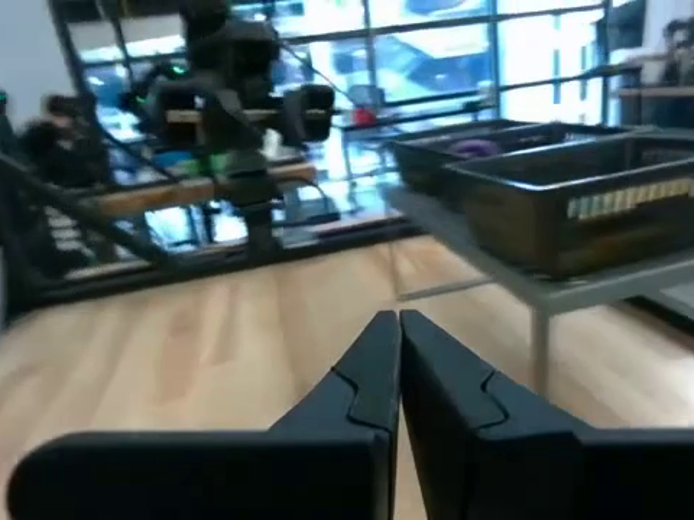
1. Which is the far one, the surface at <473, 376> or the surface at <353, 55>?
surface at <353, 55>
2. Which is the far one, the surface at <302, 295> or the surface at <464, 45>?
surface at <464, 45>
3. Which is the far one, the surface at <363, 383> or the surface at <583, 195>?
surface at <583, 195>
